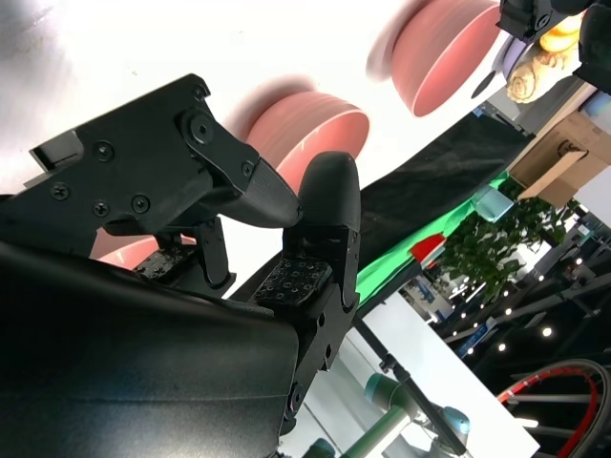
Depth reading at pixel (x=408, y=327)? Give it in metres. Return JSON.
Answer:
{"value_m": 1.94}
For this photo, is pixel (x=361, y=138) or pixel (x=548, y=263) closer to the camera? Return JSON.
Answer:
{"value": "pixel (x=361, y=138)"}
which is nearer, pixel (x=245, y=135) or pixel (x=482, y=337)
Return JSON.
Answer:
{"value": "pixel (x=245, y=135)"}
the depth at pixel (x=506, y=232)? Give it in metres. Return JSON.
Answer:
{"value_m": 3.99}
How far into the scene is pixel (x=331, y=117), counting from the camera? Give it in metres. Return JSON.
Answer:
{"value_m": 0.30}
